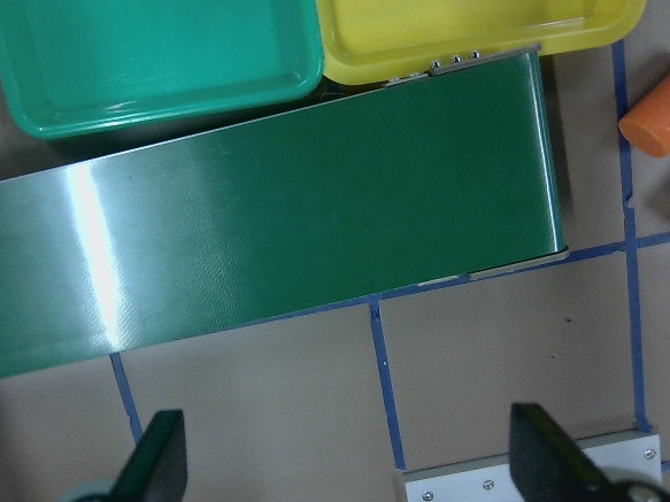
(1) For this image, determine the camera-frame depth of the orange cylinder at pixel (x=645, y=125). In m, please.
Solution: about 0.424 m
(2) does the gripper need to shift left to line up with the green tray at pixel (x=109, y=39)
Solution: yes
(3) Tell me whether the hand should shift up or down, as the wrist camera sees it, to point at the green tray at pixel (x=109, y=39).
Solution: up
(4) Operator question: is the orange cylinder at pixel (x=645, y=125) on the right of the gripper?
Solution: yes
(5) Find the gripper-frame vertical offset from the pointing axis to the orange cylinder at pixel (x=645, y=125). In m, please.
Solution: up 0.108 m
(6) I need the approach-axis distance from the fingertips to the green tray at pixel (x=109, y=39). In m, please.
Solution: about 0.293 m
